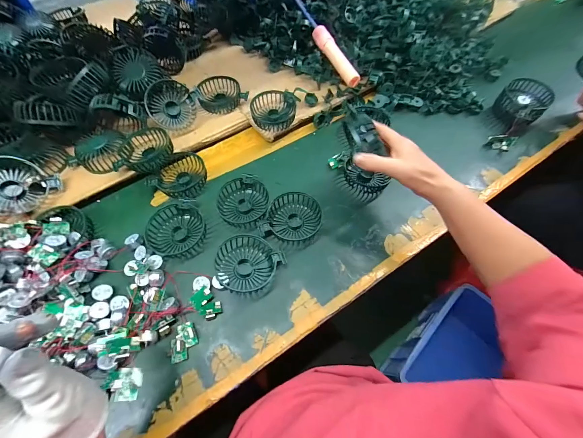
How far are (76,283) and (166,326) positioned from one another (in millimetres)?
158

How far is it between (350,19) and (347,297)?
58.8 cm

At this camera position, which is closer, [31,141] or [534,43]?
[31,141]

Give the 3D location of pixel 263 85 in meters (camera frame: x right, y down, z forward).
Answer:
(-0.063, -0.303, 0.597)

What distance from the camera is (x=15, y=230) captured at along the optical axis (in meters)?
0.378

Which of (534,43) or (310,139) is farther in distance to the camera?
(534,43)

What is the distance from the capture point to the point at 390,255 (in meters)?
0.418

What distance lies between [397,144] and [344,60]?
297 mm

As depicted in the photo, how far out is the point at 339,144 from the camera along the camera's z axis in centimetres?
54.4

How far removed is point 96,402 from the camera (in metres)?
0.220

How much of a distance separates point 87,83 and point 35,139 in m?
0.149

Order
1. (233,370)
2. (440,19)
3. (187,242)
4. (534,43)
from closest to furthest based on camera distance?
1. (233,370)
2. (187,242)
3. (440,19)
4. (534,43)

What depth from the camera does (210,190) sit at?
481mm

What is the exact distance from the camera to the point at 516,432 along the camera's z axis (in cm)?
17.5

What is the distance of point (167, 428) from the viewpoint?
31.0 centimetres

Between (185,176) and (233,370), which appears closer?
(233,370)

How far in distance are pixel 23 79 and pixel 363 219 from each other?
25.06 inches

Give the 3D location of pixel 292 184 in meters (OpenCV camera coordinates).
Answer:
(0.002, -0.065, 0.496)

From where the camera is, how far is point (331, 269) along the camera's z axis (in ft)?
1.327

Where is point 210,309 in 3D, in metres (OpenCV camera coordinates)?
(-0.113, 0.125, 0.366)

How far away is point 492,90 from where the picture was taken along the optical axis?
664 mm

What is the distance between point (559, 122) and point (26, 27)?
1.226m

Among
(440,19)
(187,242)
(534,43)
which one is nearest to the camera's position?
(187,242)
